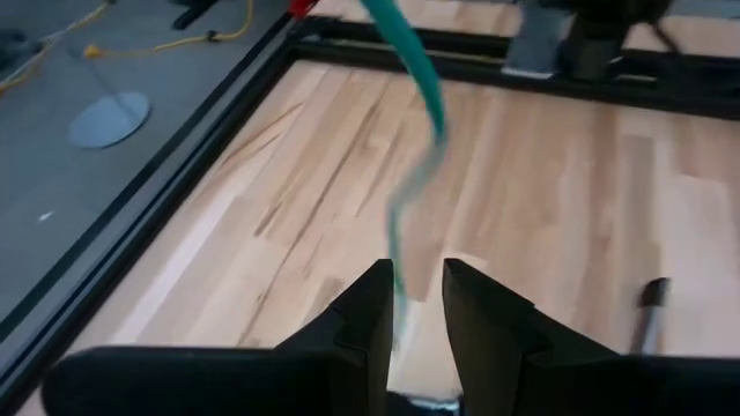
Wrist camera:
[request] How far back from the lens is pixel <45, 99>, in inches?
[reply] 80 in
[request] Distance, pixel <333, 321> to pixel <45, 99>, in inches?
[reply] 108 in
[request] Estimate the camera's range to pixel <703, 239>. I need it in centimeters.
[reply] 30 cm
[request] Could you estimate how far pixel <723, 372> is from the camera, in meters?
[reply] 0.03 m
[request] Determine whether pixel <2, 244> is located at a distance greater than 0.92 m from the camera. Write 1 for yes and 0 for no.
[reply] 1
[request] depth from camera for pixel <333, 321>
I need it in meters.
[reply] 0.07 m
